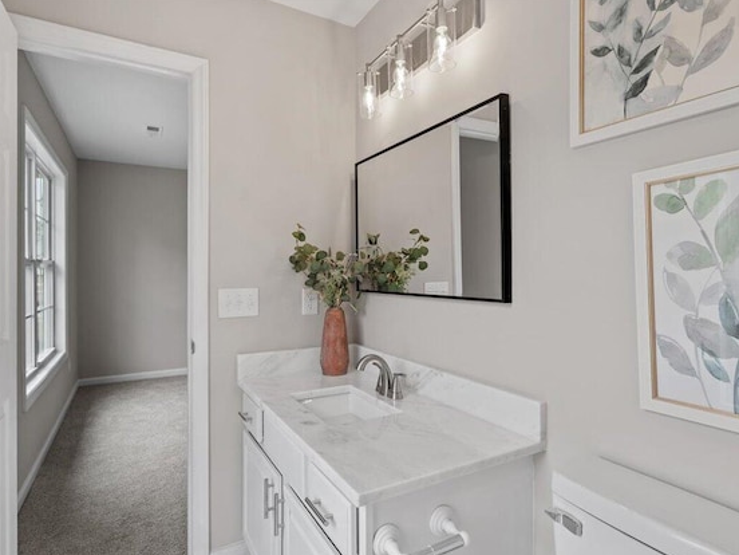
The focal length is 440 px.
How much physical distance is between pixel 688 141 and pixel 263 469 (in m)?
1.59

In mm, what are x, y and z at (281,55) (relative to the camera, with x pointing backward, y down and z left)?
(-2014, -1009, 399)

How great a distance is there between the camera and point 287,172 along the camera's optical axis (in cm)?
202

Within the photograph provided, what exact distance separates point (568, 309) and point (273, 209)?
52.1 inches

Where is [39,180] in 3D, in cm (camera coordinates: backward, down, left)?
(-351, -78, 263)

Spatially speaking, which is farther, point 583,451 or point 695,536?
point 583,451

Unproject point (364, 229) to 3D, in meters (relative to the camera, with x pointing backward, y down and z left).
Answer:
(-2.06, -0.22, 0.02)

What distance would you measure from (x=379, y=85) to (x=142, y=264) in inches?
168

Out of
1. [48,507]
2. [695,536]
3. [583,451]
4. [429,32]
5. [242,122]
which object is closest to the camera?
[695,536]

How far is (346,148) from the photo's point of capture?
2166 mm

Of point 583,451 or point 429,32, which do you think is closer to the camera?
point 583,451

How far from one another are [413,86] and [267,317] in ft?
3.79

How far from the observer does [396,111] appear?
73.7 inches

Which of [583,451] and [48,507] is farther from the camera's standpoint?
[48,507]

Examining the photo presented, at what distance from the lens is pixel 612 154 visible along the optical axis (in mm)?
1049

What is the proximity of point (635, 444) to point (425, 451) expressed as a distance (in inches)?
19.1

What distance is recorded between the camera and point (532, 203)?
4.12ft

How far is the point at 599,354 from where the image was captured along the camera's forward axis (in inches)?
42.4

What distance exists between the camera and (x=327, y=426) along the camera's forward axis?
1.32 m

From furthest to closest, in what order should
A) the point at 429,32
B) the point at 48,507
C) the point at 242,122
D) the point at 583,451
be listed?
the point at 48,507 → the point at 242,122 → the point at 429,32 → the point at 583,451

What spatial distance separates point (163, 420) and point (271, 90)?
9.71 feet

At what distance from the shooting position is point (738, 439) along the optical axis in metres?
0.83

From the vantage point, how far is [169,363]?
208 inches
